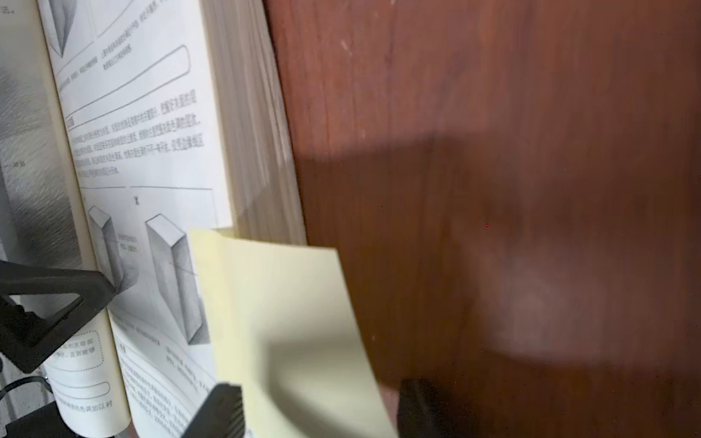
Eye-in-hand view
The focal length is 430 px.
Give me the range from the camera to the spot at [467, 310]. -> 8.4 centimeters.
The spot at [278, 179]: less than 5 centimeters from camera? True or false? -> False.
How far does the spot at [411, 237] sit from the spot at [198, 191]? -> 6.2 centimeters.
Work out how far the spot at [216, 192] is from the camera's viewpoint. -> 10.9 centimeters.
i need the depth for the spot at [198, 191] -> 11.7 centimeters.
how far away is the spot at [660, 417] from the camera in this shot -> 6.7 centimeters.
